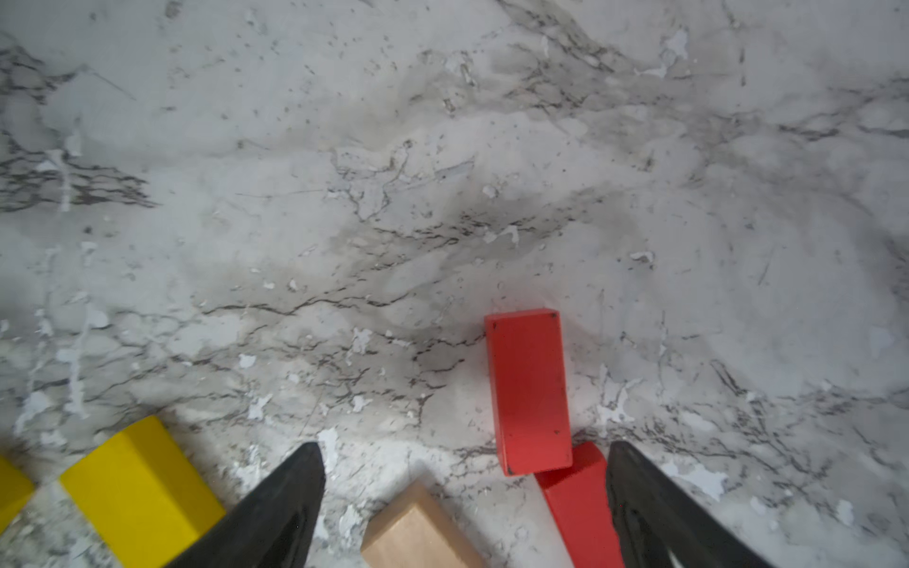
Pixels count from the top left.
In the wrist camera image, pointing straight at the loose tan bar seen at (418,530) requires the gripper to move down.
In the pointing direction, the distance still to close between the jaws and the loose tan bar seen at (418,530) is 0.9cm.
Seen from the wrist camera, the loose tan bar seen at (418,530) is offset from the fingertips by 1.6cm left.
